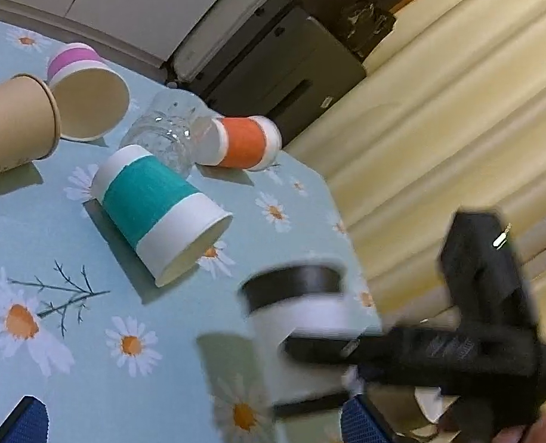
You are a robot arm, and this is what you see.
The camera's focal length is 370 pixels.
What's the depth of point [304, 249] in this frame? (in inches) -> 18.8
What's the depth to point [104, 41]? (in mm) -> 1328
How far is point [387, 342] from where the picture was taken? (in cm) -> 16.3
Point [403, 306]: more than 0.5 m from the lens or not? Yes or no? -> yes
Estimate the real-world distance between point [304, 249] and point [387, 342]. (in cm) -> 31.6
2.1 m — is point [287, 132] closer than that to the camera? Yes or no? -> yes
